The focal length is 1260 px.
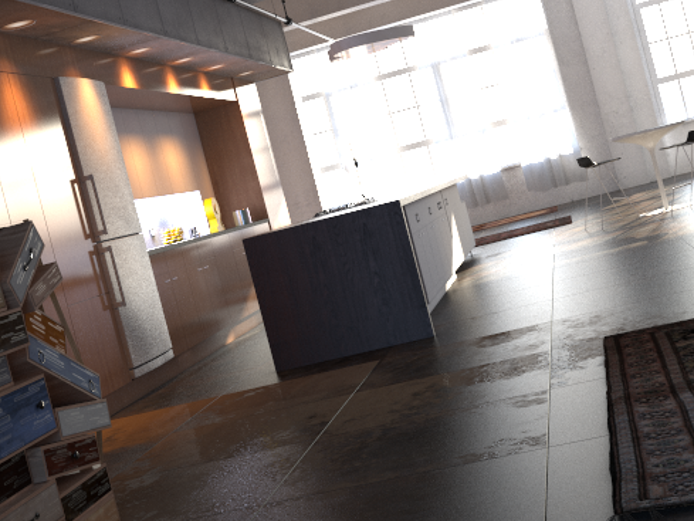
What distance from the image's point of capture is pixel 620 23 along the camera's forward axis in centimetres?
2151

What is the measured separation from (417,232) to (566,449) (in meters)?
5.60

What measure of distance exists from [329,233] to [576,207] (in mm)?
11507

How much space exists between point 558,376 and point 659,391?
0.98 metres

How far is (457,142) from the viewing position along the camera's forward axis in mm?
22087

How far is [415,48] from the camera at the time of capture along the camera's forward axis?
22.1 m

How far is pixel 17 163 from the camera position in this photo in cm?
802

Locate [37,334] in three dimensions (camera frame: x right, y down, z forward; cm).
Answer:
(-125, 30, 501)

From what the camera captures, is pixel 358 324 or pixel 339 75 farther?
pixel 339 75

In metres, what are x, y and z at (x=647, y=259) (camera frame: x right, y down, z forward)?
(2.35, -0.01, 10.04)

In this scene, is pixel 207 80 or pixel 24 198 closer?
pixel 24 198

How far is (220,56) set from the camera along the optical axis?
12.3 metres

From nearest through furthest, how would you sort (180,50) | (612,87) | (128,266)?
(128,266) → (180,50) → (612,87)

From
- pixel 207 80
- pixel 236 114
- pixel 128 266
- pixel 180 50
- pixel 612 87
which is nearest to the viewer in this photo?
pixel 128 266

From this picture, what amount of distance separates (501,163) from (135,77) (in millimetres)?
12189

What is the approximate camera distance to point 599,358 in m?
6.23

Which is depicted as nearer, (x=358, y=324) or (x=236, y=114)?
(x=358, y=324)

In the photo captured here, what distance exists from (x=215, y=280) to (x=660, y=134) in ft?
18.4

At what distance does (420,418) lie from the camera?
230 inches

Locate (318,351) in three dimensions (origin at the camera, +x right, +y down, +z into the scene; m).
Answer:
(-0.20, 0.63, 8.76)

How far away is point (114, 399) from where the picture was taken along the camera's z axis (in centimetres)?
883

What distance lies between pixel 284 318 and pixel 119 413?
1.32 m

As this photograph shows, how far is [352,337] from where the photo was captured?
28.6 ft
